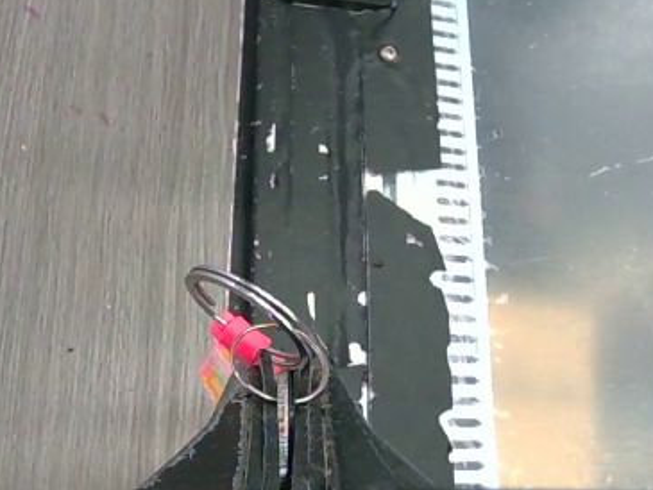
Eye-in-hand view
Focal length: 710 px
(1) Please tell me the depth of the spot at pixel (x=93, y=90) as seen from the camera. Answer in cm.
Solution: 36.9 centimetres
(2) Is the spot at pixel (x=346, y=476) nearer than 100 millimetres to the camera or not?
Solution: yes
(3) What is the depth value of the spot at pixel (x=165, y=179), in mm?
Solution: 361 millimetres
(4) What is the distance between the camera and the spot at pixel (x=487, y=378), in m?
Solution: 0.363 metres
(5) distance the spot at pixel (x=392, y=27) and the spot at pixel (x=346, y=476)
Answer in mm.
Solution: 375 millimetres
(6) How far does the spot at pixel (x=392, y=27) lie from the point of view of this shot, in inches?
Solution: 16.7 inches
